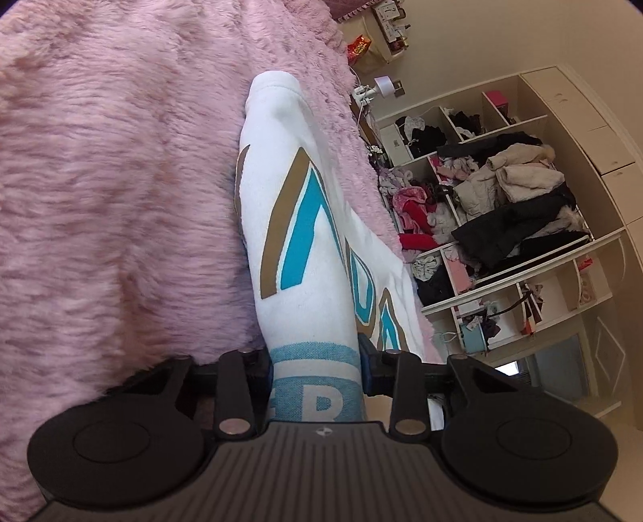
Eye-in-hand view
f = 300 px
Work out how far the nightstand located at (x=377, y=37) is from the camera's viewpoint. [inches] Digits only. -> 58.1
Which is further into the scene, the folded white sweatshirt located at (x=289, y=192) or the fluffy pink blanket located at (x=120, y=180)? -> folded white sweatshirt
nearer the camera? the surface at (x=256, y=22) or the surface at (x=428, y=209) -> surface at (x=256, y=22)
